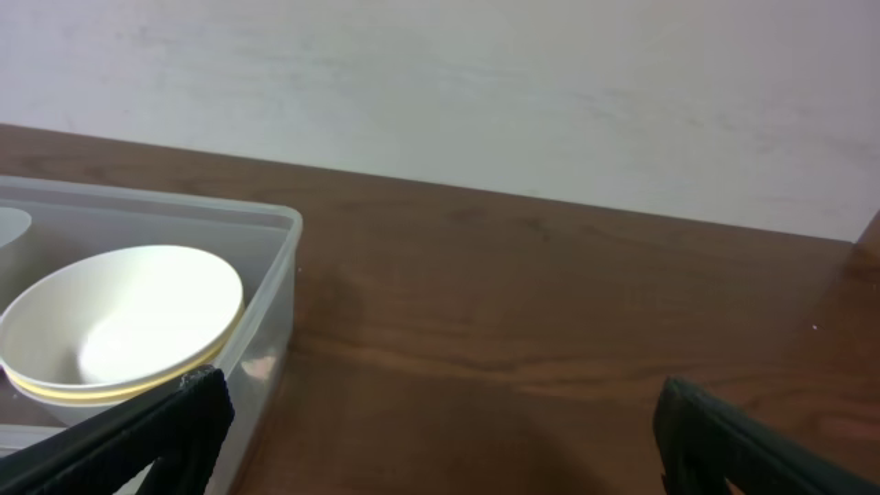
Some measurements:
[request] Current distance from fingertips to the white bowl at <124, 319> in cm?
[reply] 26.0 cm
